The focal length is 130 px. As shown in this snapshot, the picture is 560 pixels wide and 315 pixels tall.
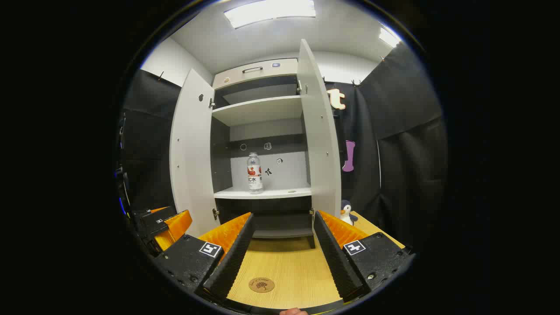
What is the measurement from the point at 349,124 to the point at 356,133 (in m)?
0.101

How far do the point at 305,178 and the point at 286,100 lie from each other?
547 mm

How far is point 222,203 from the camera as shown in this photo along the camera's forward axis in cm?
68.5

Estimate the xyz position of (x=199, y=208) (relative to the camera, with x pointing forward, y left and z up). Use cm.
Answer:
(46.2, 35.0, -19.6)

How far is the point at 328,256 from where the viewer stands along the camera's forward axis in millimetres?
81

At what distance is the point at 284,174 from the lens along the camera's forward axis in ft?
2.832

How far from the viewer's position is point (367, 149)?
95.1 cm

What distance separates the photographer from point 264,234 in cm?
52.0

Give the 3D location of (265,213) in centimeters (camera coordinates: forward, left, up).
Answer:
(80.8, 9.4, -33.4)

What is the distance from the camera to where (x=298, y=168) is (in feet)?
2.786

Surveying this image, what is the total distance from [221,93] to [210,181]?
0.595m

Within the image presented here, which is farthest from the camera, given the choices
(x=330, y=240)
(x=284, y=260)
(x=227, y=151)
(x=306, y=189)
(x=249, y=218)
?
(x=227, y=151)

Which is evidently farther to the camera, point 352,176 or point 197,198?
point 352,176

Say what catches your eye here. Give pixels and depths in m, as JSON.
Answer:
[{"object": "small penguin toy", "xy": [348, 212], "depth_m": 0.559}]

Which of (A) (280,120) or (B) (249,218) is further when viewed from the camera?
(A) (280,120)

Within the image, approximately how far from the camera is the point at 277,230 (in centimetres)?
55.5

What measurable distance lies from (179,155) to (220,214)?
42.7 centimetres

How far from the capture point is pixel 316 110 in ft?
1.086
